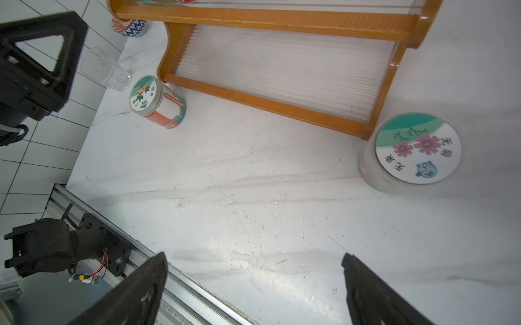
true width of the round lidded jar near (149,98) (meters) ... 0.077
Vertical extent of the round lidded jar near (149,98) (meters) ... 0.085
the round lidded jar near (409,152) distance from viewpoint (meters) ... 0.200
